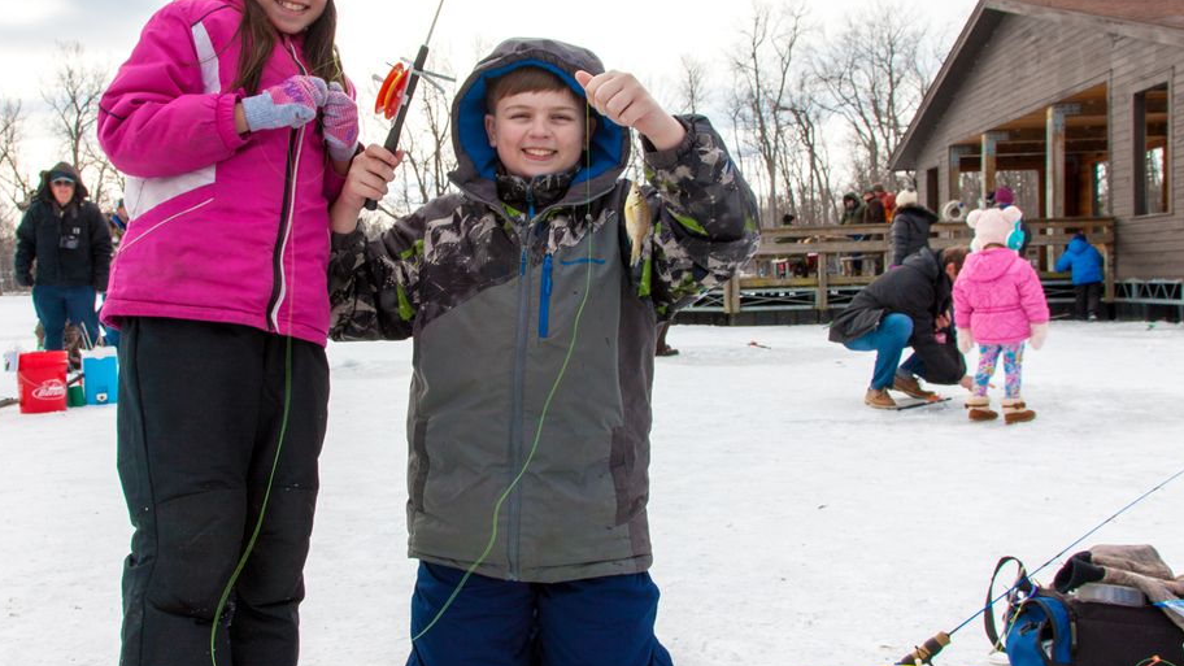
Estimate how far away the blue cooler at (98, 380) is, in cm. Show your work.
Edge pixels: (99, 350), (102, 404)
Physical size ~ 41.7 cm
Size in pixels = sqrt((102 - 99)**2 + (404 - 350)**2) = 54 px
Focal length ~ 980 px
Depth = focal length * physical size / size in pixels = 980 * 41.7 / 54 = 756.8 cm
